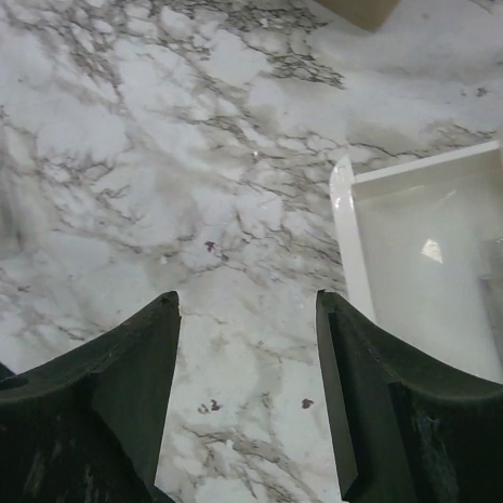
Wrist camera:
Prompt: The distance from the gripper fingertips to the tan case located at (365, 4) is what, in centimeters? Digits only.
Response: 25.2

